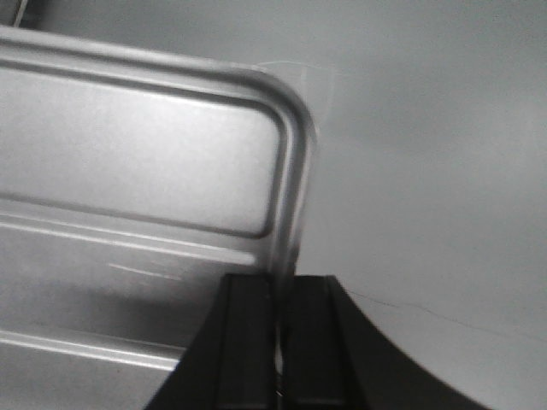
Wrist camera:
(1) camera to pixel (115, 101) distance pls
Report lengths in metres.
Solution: 0.123m
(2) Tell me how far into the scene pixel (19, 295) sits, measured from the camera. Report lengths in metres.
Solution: 0.135m
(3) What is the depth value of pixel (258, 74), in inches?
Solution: 4.5in
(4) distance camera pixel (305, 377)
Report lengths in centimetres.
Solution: 8.0cm
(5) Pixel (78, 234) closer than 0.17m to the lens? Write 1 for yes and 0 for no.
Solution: 1
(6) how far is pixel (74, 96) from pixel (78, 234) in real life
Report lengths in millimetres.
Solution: 41mm
